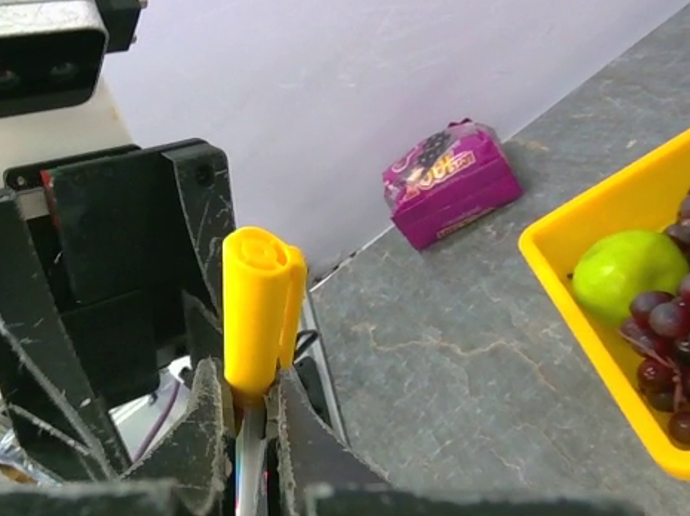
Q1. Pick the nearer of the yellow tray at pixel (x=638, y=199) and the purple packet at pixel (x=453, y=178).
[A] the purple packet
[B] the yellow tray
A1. [B]

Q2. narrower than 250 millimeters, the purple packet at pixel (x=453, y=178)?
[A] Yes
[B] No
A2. [A]

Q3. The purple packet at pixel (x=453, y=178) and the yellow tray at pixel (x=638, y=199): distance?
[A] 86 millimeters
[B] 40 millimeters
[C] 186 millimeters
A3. [C]

